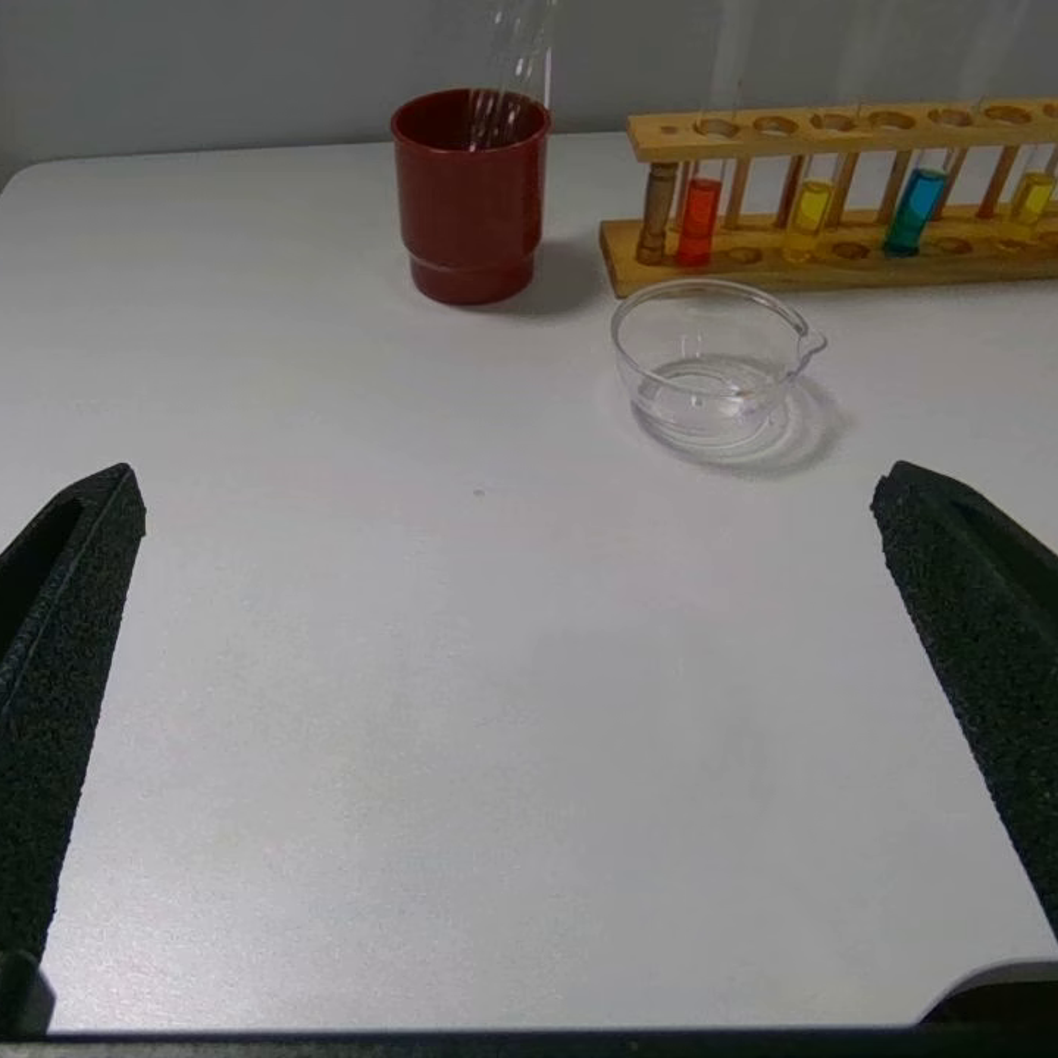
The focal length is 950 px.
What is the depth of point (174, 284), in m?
0.55
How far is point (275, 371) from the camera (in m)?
0.48
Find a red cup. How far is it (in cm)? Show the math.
Location: (466, 188)
Edge pixels: (470, 90), (470, 303)
Apparent span = 303 - 90 = 213 px
Real span ≈ 11.2 cm
Distance = focal length · real span / apparent span = 950 · 11.2 / 213 = 50.0 cm
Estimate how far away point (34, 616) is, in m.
0.09
